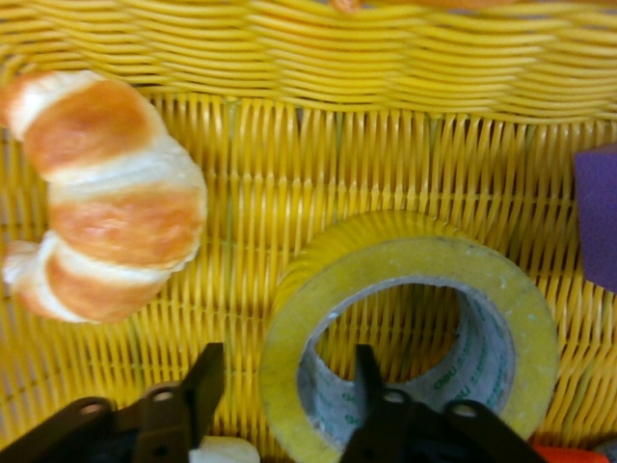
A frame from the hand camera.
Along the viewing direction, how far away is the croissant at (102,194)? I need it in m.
I'd estimate 0.123 m.
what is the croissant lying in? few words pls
a woven basket
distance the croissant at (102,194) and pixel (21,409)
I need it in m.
roughly 0.126 m
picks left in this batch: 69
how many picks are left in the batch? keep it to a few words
69 picks
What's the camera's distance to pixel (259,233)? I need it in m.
It's 0.176 m away.
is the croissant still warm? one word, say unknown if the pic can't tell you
Unknown
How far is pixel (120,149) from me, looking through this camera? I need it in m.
Pixel (120,149) sits about 0.124 m away.
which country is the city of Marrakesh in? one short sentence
Marrakesh is in Morocco.
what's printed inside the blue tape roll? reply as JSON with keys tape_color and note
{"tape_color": "yellow", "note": "The tape roll is yellow, not blue; there is green print inside its core, but it isn't clearly legible."}
